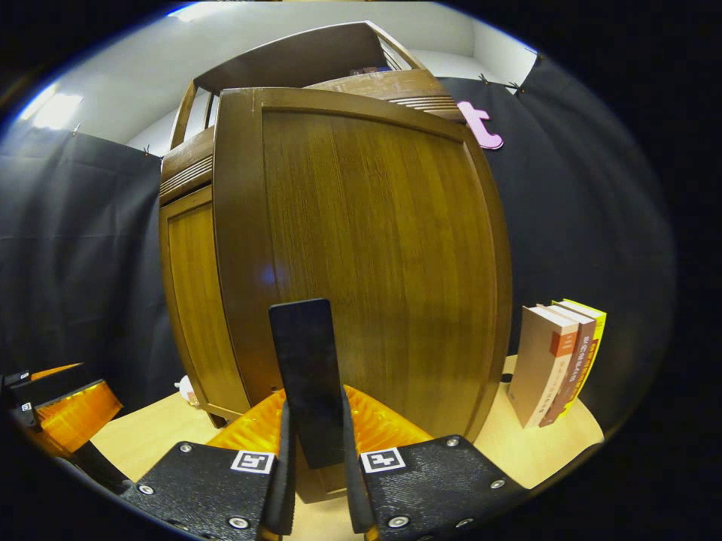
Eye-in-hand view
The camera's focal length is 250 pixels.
Checking: how far is the surface at <150, 203> from the surface at <288, 322>? (in centimetres) Reply in plain English.
Measured in 3D, the distance from the surface at <150, 203> to the surface at <288, 322> is 135.5cm.
From the camera's viewpoint, is the surface at <166, 259> closer in than the surface at <119, 247>? (Y/N)
Y
For this image, determine the depth of the surface at <205, 258>. (in centimetres) Reply in plain English.
The surface at <205, 258> is at a depth of 34.0cm.
Tell me the distance from the viewpoint to the surface at <242, 170>. (in centimetres) Reply in plain English.
The surface at <242, 170> sits 14.6cm from the camera.
Depth estimate for the surface at <150, 203>, please. (in centimetres) Reply in plain English.
The distance between the lens and the surface at <150, 203> is 85.9cm.
What depth does the camera see the surface at <288, 322> at? (in centimetres) Reply in plain English.
From the viewpoint of this photo, the surface at <288, 322> is 11.9cm away.
